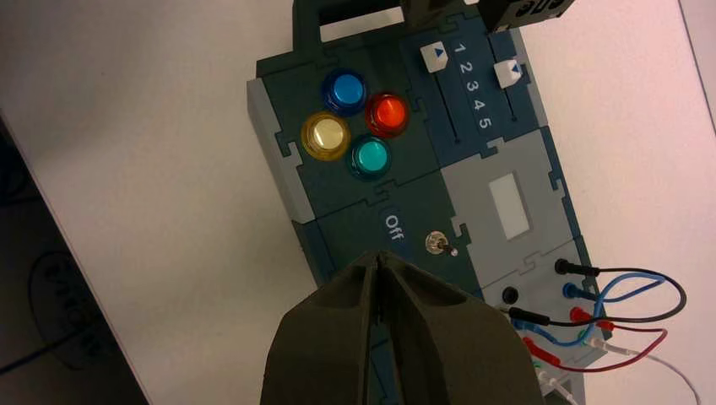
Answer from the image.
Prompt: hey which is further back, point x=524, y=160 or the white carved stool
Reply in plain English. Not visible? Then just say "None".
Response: None

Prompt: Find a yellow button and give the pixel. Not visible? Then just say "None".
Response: x=326, y=136

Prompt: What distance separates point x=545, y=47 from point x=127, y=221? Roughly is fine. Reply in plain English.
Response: About 46 cm.

